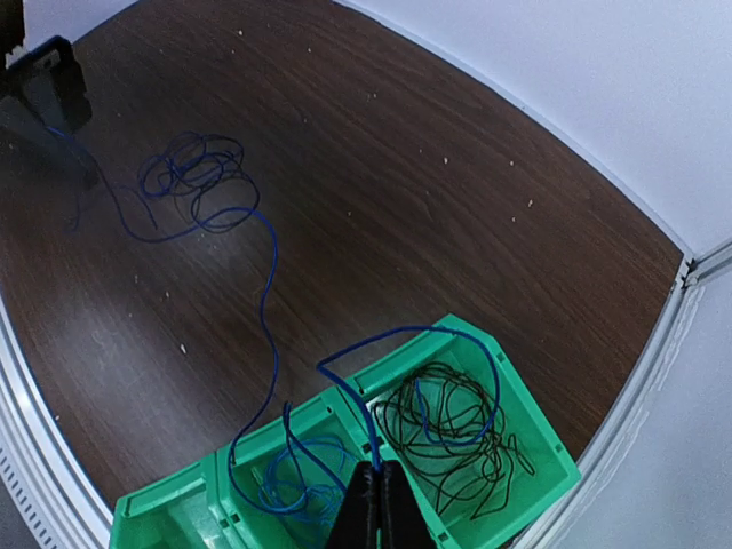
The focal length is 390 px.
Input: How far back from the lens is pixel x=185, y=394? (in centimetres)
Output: approximately 33.3 cm
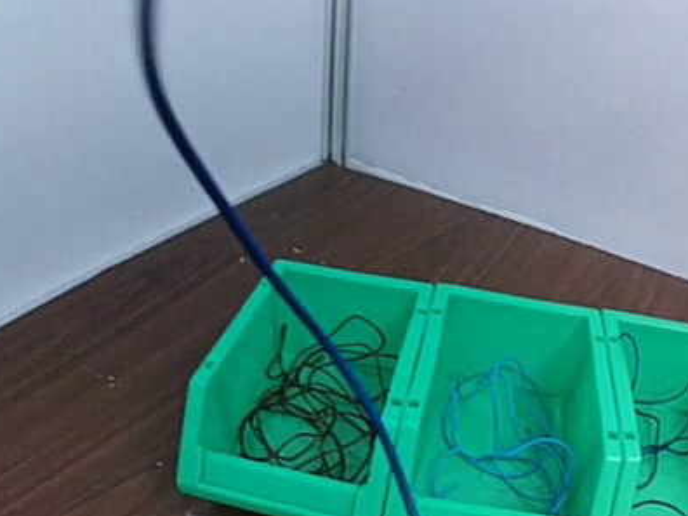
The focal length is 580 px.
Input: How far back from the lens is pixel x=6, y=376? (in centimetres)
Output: approximately 42.4 cm
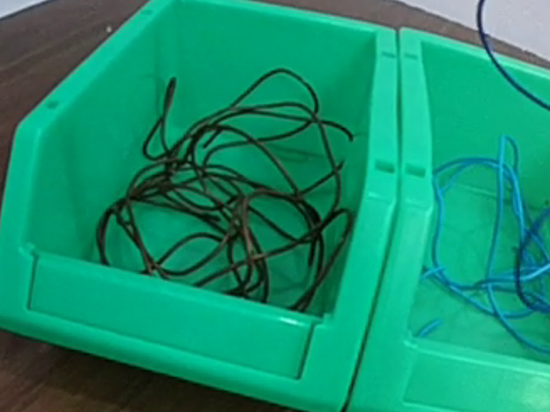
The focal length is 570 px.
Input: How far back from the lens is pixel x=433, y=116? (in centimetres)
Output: approximately 27.8 cm
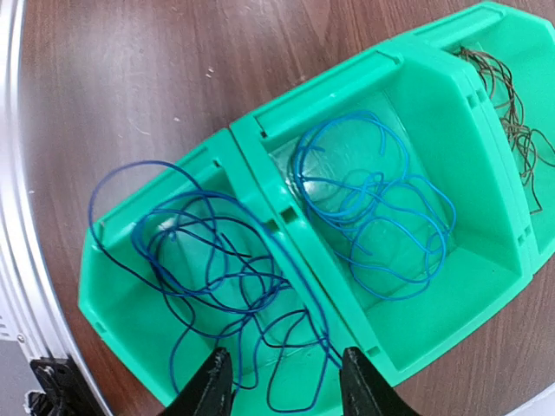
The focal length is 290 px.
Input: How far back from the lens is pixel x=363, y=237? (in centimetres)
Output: approximately 21.2 cm
